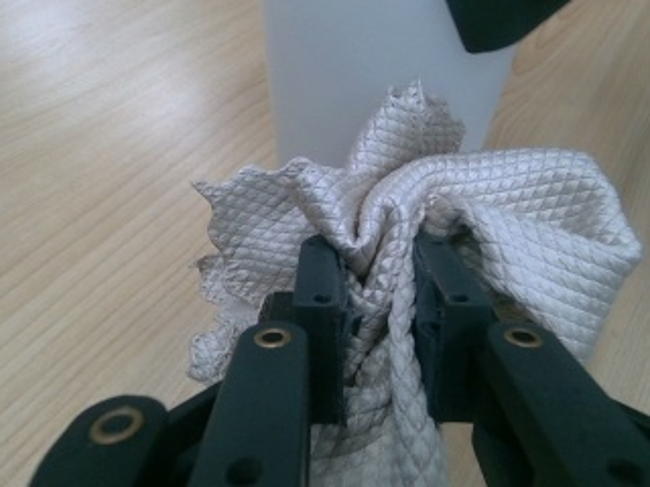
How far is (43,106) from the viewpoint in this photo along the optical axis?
0.839ft

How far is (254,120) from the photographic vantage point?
0.821ft

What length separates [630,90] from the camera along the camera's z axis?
10.77 inches

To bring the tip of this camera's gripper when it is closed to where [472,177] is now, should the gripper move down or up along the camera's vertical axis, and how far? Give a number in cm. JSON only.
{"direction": "up", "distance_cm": 2.1}

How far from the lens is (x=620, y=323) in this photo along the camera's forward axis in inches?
6.90

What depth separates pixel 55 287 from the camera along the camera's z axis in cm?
18.4

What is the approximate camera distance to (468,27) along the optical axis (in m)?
0.104

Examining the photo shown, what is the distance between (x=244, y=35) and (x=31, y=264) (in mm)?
207

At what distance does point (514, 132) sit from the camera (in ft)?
0.806

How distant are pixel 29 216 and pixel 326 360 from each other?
19.4cm

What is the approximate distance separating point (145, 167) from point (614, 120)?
26.6 centimetres

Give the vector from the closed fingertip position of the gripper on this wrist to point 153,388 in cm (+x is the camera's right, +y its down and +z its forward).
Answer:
(-7.3, 4.6, 4.6)

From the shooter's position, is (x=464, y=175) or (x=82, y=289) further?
(x=82, y=289)

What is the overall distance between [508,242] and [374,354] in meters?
0.036

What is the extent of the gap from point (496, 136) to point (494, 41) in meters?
0.150

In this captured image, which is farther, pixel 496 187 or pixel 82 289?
pixel 82 289

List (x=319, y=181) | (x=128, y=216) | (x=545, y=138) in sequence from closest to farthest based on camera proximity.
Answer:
1. (x=319, y=181)
2. (x=128, y=216)
3. (x=545, y=138)

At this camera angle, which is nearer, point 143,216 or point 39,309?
point 39,309

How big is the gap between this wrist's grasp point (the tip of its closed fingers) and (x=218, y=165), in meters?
0.141

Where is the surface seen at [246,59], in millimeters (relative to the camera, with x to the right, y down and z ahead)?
(-51, -121, 288)

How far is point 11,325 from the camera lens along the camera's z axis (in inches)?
6.78

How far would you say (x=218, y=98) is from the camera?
0.862 feet

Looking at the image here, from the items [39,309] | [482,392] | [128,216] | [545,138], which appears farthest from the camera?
[545,138]

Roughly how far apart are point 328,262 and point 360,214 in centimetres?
1.5

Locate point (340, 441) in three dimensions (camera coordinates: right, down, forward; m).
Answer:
(0.003, 0.037, 0.082)

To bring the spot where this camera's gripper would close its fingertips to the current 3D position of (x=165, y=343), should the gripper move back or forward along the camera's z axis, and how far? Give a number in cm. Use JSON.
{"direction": "forward", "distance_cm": 5.7}

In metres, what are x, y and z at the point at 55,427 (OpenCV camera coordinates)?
(-0.092, 0.063, 0.150)
